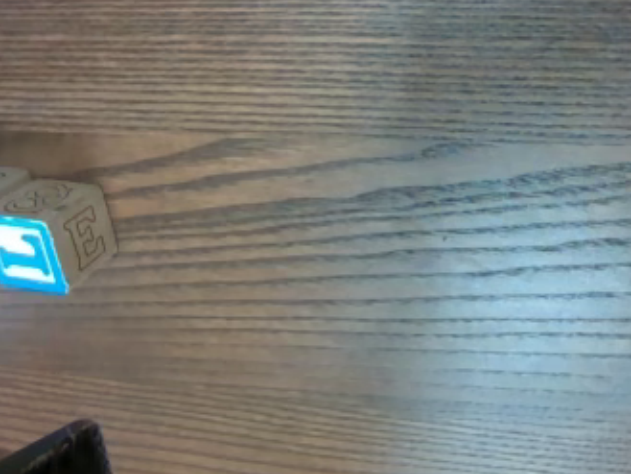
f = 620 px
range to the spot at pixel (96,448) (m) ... 0.098
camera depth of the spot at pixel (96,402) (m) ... 0.318
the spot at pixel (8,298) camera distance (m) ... 0.299
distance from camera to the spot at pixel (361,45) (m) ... 0.184
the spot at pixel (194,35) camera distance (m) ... 0.202
